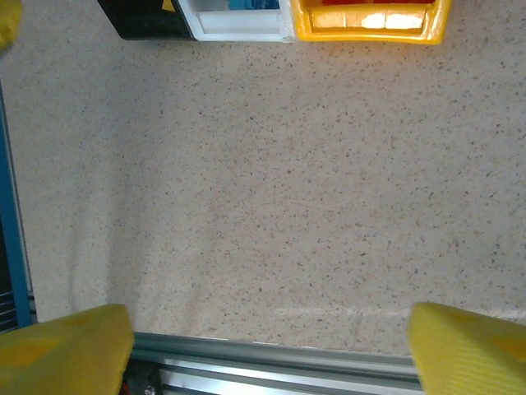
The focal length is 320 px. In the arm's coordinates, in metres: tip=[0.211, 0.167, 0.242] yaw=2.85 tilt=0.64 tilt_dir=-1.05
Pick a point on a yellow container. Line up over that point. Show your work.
Yellow container: at (389, 20)
Spot straight below the gripper: (387, 228)
Error right in the picture ≈ 0.007 m
Error up in the picture ≈ 0.167 m
Picture right, in the arm's axes = (cos(yaw), sin(yaw)) = (cos(2.85), sin(2.85)) = (-0.958, 0.287)
Picture up, in the arm's axes = (-sin(yaw), cos(yaw)) = (-0.287, -0.958)
Move = error right · picture right + error up · picture up = 0.007 · (-0.958, 0.287) + 0.167 · (-0.287, -0.958) = (-0.055, -0.158) m
Goal = tip + move = (0.211, 0.167) + (-0.055, -0.158) = (0.156, 0.009) m
Distance to move = √((-0.055)² + (-0.158)²) = 0.167 m
Already lined up (within 0.02 m)? 0.167 ≥ 0.02, so no
